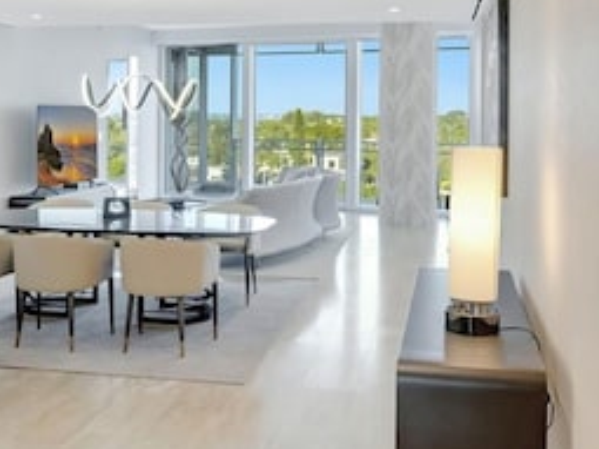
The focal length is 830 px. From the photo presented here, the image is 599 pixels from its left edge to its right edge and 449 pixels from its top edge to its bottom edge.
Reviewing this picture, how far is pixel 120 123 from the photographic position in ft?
41.0

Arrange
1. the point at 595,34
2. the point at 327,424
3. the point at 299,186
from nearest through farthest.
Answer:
the point at 595,34 < the point at 327,424 < the point at 299,186

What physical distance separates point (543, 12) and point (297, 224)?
5.84 m

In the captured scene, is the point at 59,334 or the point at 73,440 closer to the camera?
the point at 73,440

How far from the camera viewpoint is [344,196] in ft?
41.9

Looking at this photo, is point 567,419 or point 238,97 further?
point 238,97

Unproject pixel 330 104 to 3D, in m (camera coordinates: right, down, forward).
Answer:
(0.46, -1.85, 12.57)

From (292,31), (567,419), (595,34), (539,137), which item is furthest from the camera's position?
(292,31)

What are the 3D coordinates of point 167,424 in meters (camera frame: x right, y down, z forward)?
(-0.65, 0.96, 4.21)

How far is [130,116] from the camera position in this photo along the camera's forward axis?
12200mm

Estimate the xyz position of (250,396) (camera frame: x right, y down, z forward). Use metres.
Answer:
(-0.27, 0.91, 4.64)

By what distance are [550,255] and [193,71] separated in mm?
10924

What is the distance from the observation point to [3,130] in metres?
10.3

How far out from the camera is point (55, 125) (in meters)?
11.0

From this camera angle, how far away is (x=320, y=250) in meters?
9.24

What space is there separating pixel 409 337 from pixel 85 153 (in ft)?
30.0

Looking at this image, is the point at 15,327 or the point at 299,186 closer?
the point at 15,327

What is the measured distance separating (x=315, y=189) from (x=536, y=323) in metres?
5.94

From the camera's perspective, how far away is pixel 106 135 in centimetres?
1227

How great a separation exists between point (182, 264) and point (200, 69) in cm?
851

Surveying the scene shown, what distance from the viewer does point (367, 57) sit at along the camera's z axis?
40.2 ft

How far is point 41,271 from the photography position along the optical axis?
17.5ft

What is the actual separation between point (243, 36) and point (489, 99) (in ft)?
21.9
